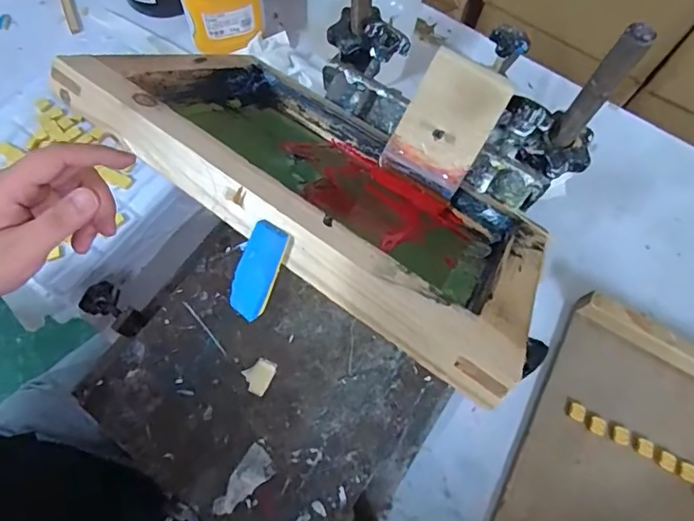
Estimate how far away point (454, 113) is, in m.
0.360
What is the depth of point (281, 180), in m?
0.313
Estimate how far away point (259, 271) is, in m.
0.253
